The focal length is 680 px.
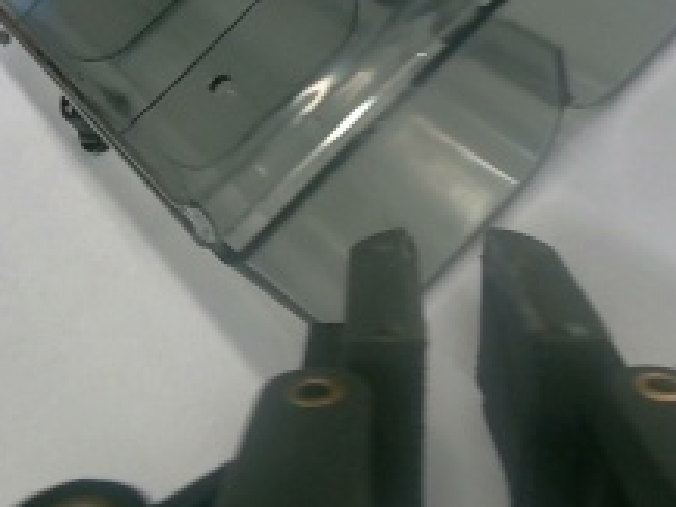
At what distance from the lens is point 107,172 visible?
0.18 m

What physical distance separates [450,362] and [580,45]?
0.234 ft

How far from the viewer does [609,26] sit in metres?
0.14

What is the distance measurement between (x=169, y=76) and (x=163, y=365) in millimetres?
79

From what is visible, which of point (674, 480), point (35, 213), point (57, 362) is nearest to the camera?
point (674, 480)

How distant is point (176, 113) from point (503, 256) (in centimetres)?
11.0

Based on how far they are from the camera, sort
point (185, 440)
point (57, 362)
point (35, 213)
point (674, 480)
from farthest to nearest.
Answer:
point (35, 213) → point (57, 362) → point (185, 440) → point (674, 480)

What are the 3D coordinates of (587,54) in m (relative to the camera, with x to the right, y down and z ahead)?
(0.051, -0.040, 0.136)

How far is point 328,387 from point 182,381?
7.6 cm

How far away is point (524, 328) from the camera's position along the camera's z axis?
0.07 m

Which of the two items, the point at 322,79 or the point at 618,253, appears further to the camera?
the point at 322,79

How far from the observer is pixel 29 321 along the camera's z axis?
0.542 feet

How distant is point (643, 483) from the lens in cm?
5.8

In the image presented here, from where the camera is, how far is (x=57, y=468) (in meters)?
0.14

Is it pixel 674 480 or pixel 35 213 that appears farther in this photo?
pixel 35 213

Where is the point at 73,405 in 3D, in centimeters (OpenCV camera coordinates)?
(-5.6, 3.3, 14.9)

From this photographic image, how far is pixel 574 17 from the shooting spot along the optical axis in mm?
141

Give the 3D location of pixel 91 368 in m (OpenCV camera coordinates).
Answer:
(-0.053, 0.025, 0.151)

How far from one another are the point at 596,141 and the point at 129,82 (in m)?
0.12

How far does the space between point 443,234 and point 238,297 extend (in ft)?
0.15

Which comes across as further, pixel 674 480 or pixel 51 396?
pixel 51 396

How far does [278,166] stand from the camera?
95mm

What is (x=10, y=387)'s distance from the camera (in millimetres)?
158
